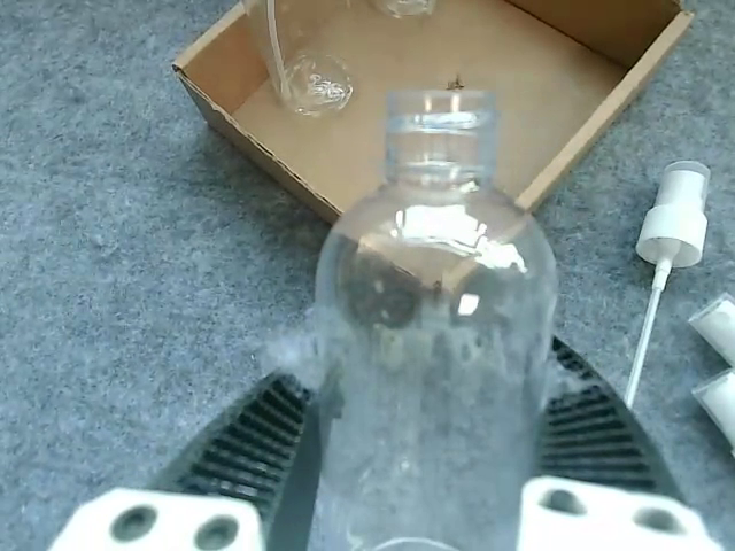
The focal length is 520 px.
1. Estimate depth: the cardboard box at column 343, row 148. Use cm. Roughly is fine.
Roughly 24cm
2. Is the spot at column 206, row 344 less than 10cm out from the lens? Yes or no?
No
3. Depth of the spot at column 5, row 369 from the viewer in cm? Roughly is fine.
Roughly 22cm
